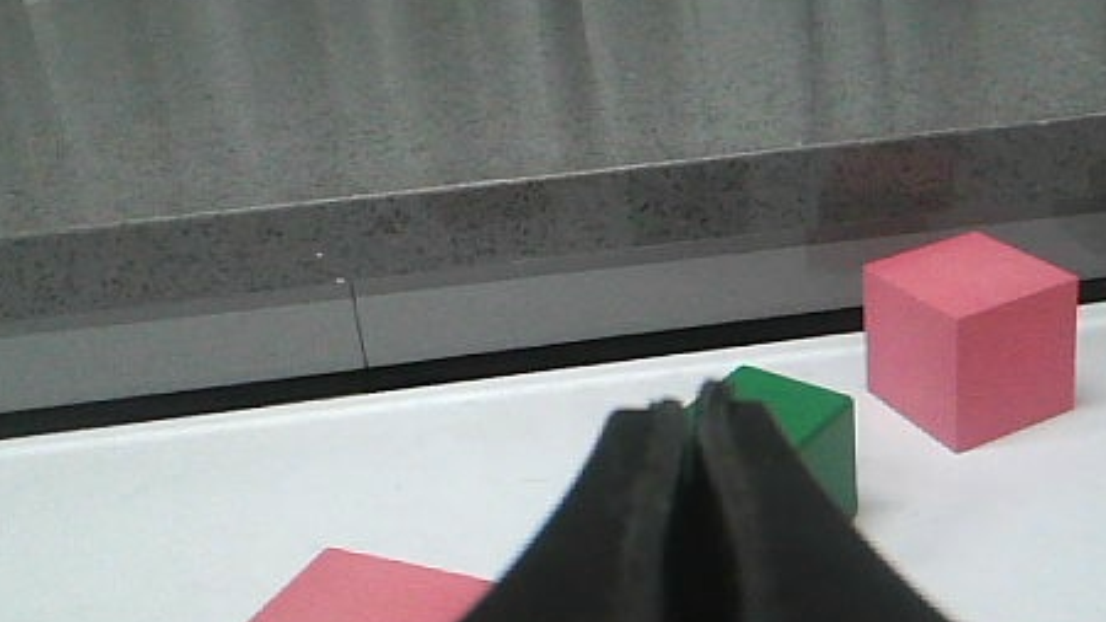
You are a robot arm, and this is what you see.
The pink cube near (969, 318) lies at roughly 45.3 centimeters from the camera.
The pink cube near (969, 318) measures 8.1 centimeters across.
